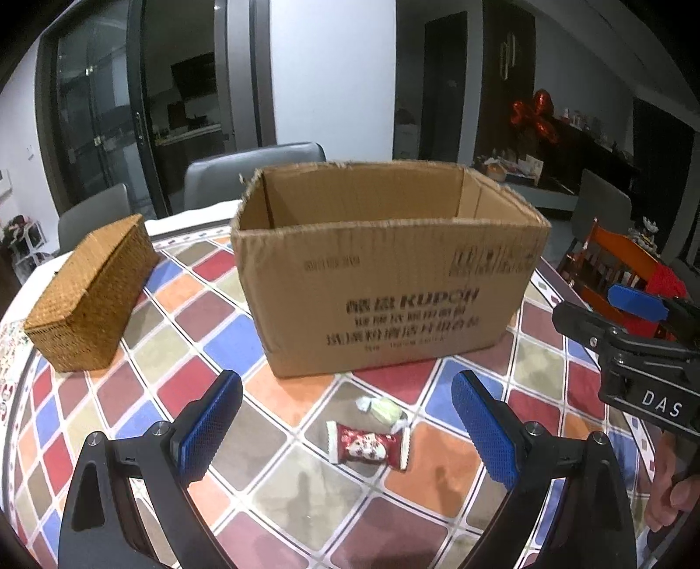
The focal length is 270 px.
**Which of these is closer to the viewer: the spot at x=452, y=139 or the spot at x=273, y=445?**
spot at x=273, y=445

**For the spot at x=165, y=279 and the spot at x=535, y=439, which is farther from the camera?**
spot at x=165, y=279

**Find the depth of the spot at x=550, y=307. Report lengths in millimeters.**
306

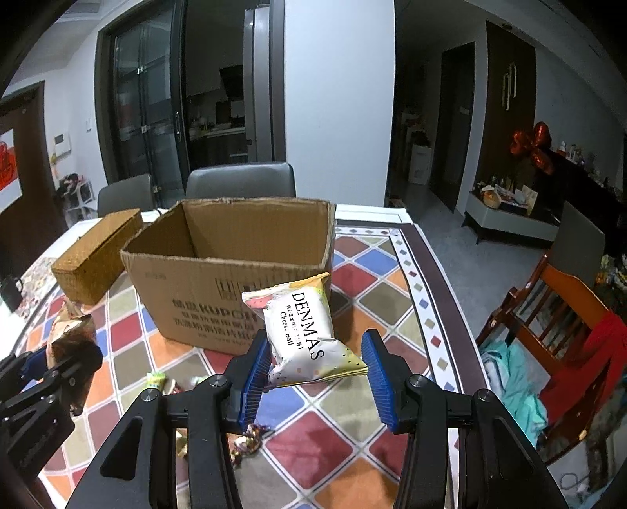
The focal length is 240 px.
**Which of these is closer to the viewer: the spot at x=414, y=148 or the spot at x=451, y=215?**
spot at x=451, y=215

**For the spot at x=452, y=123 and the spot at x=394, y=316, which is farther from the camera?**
spot at x=452, y=123

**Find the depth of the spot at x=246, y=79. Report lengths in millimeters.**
1177

